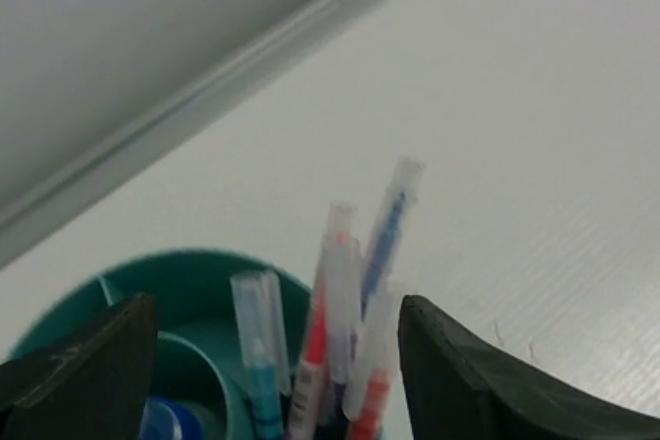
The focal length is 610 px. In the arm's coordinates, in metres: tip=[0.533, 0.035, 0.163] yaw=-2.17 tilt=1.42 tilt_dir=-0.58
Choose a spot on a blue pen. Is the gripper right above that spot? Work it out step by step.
Blue pen: at (256, 289)
Spot straight below the gripper: (314, 382)
Error right in the picture ≈ -0.013 m
Error up in the picture ≈ 0.023 m
Picture right, in the arm's axes = (cos(yaw), sin(yaw)) = (cos(-2.17), sin(-2.17)) = (-0.564, -0.826)
Picture up, in the arm's axes = (-sin(yaw), cos(yaw)) = (0.826, -0.564)
Move = error right * picture right + error up * picture up = -0.013 * (-0.564, -0.826) + 0.023 * (0.826, -0.564) = (0.026, -0.002) m
Goal = tip + move = (0.533, 0.035) + (0.026, -0.002) = (0.559, 0.033) m
Length of the move = sqrt(0.026^2 + (-0.002)^2) = 0.026 m
Lined up (within 0.02 m)? 0.026 >= 0.02, so no
